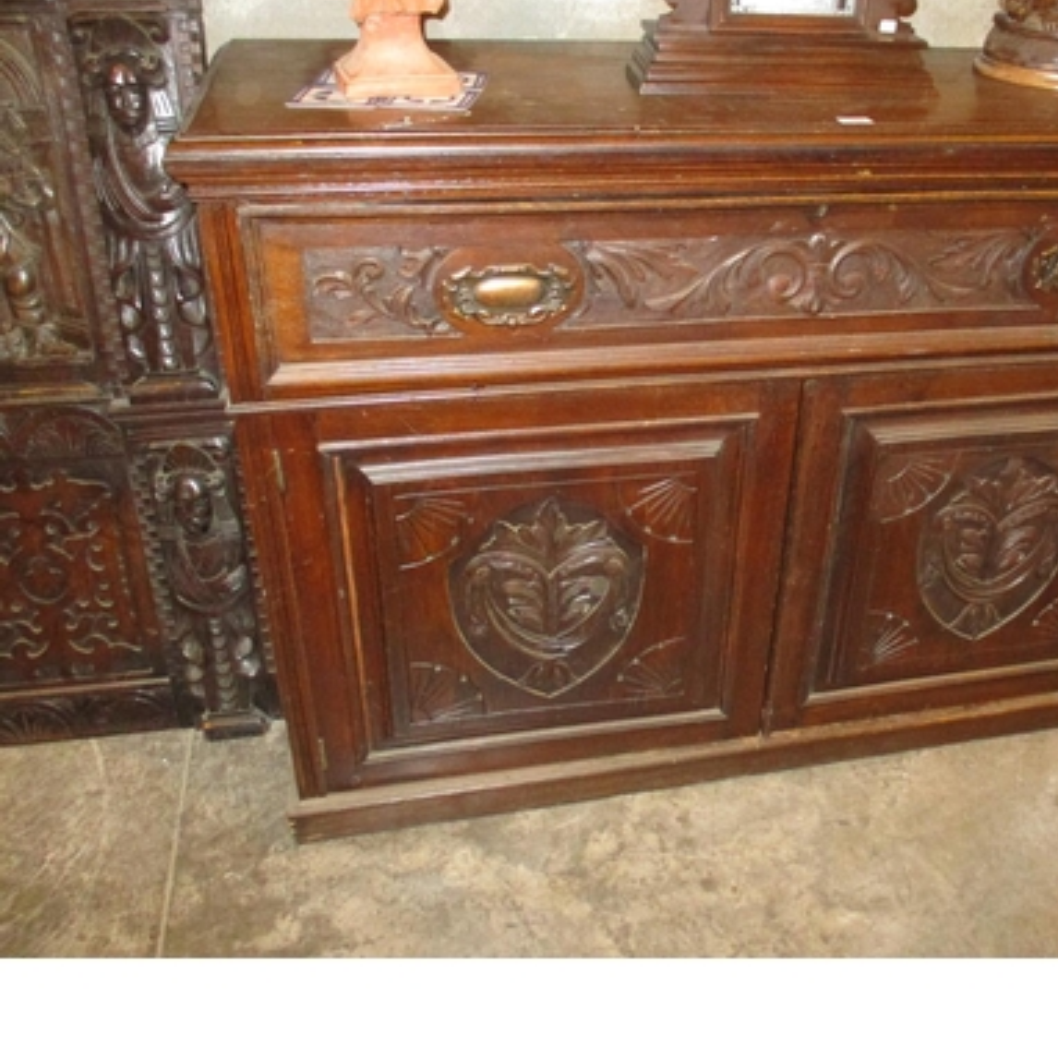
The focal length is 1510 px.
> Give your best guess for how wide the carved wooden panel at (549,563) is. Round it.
About 0.6 m, judging by the image.
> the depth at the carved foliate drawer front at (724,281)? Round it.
Depth: 1.9 m.
